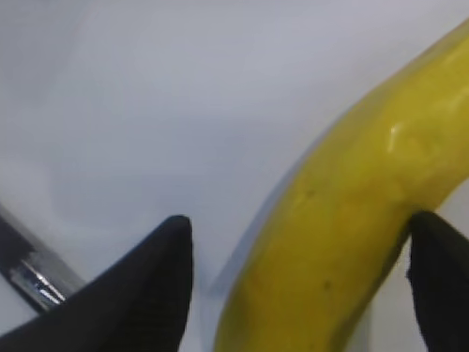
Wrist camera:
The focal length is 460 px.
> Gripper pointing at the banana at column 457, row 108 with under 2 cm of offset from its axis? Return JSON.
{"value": false}
